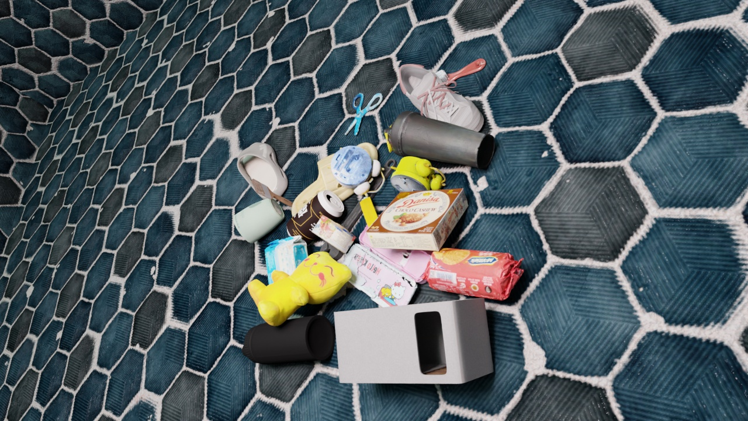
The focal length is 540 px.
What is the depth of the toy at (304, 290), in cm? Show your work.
Edge pixels: (258, 309), (347, 266)
Real size across the view ≈ 19.7 cm
Apparent size = sqrt((347 - 258)^2 + (309 - 266)^2) = 99 px
Distance from the camera = focal length * real size / apparent size = 540 * 19.7 / 99 = 107.5 cm
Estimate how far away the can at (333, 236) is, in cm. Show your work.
Edge pixels: (316, 222), (351, 245)
Real size across the view ≈ 8.6 cm
Apparent size = sqrt((351 - 316)^2 + (245 - 222)^2) = 42 px
Distance from the camera = focal length * real size / apparent size = 540 * 8.6 / 42 = 110.6 cm
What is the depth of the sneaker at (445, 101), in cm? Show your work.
Edge pixels: (398, 68), (483, 68)
Real size across the view ≈ 17.6 cm
Apparent size = 483 - 398 = 85 px
Distance from the camera = focal length * real size / apparent size = 540 * 17.6 / 85 = 111.8 cm
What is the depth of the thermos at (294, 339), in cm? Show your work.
Edge pixels: (244, 342), (334, 336)
Real size across the view ≈ 18.4 cm
Apparent size = sqrt((334 - 244)^2 + (342 - 336)^2) = 90 px
Distance from the camera = focal length * real size / apparent size = 540 * 18.4 / 90 = 110.4 cm
